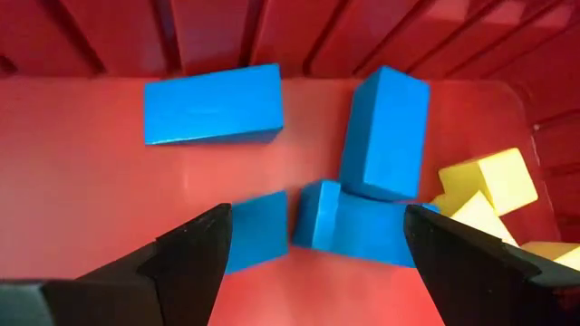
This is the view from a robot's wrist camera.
If you sort the yellow block seen at (494,175) and the plain blue block seen at (258,245) by negative x ascending, which is at index 0, the plain blue block seen at (258,245) or the yellow block seen at (494,175)?
(A) the plain blue block (B) the yellow block
B
Suppose the plain blue block seen at (258,245) is to be moved into the yellow block seen at (494,175)'s column of the photo. Is the needed shift toward the left?
(A) yes (B) no
B
Rotating the picture 90 degrees counterclockwise, which would sit farther right, the yellow block seen at (494,175) or the plain blue block seen at (258,245)?
(A) the yellow block (B) the plain blue block
B
A scanner reads this picture one horizontal line at a time, beginning with the bottom line. Which of the plain blue block seen at (258,245) or the yellow block seen at (494,175) does it reach first?
(A) the yellow block (B) the plain blue block
B
